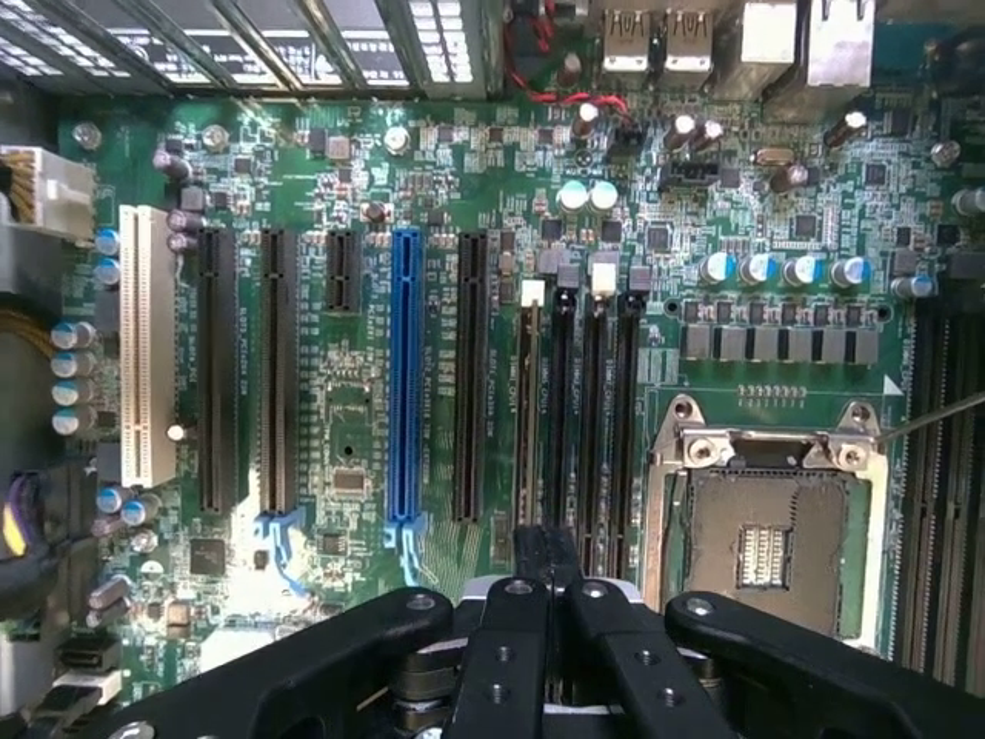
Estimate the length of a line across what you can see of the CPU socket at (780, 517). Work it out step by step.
Actual span ≈ 7.6 cm
Edges: (647, 506), (883, 526)
Span in the image = √((883 - 647)² + (526 - 506)²) = 237 px
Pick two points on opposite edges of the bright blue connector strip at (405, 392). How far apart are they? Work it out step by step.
Actual span ≈ 8.9 cm
Edges: (403, 524), (408, 228)
Span in the image = √((408 - 403)² + (524 - 228)²) = 296 px
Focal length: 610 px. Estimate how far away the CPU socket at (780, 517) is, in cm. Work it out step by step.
Depth = focal length · actual span / span in the image = 610 · 7.6 / 237 = 19.6 cm
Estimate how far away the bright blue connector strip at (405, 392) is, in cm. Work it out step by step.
Depth = focal length · actual span / span in the image = 610 · 8.9 / 296 = 18.3 cm
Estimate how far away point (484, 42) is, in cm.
15.2
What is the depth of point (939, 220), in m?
0.186
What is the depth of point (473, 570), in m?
0.196
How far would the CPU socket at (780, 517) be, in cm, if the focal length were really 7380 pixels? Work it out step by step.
Depth = focal length · actual span / span in the image = 7380 · 7.6 / 237 = 236.7 cm
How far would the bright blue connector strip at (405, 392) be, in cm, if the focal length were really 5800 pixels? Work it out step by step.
Depth = focal length · actual span / span in the image = 5800 · 8.9 / 296 = 174.4 cm
